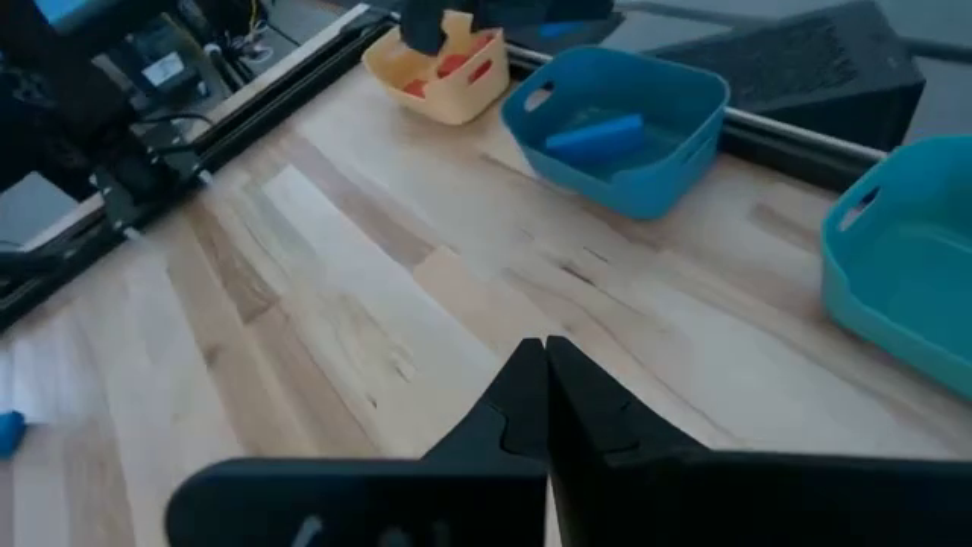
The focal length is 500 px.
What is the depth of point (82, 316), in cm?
52.6
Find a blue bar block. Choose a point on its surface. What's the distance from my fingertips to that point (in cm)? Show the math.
Where the fingertips would meet: at (541, 361), depth: about 10.9 cm
Blue bar block: at (11, 420), depth: about 43.5 cm
Forward = object depth - fingertip depth = 43.5 - 10.9 = 32.6 cm
Right of the fingertips: about -44.0 cm
Down from the fingertips: about 10.8 cm
Distance = sqrt(forward^2 + right^2 + down^2) = sqrt(32.6^2 + (-44.0)^2 + 10.8^2) = 55.8 cm
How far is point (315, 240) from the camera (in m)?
0.472
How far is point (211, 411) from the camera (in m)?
0.385
